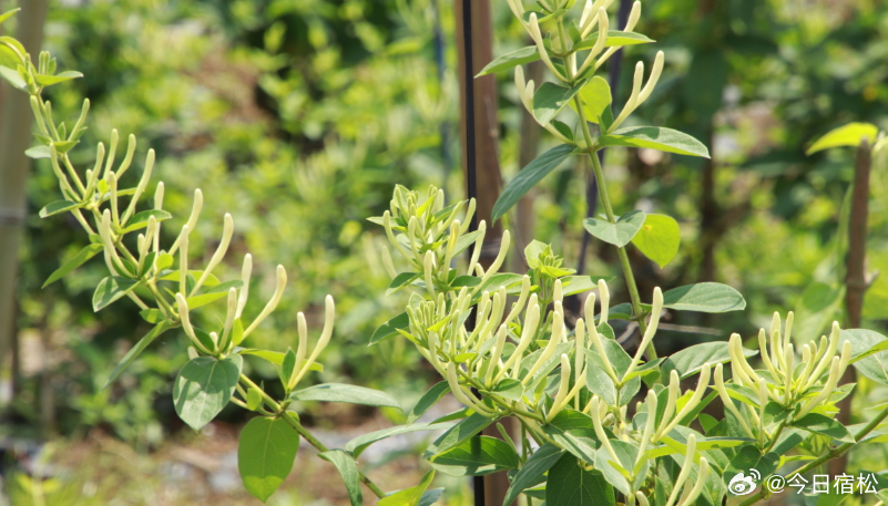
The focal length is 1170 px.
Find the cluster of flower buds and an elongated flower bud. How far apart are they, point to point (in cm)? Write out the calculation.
Cluster of flower buds: pixel (785, 373), depth ≈ 46.0 cm
Elongated flower bud: pixel (272, 301), depth ≈ 48.8 cm
Difference across the image ≈ 20.7 cm
Depth difference = 48.8 - 46.0 = 2.8 cm
Distance = √(difference across the image² + depth difference²) = √(20.7² + 2.8²) = 20.9 cm
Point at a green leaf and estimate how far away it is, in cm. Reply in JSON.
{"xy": [345, 395], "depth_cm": 51.6}
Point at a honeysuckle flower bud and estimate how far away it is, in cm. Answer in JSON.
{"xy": [319, 342], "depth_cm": 49.8}
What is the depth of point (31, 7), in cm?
72.3
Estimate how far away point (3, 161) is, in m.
0.77
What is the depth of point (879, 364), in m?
0.50
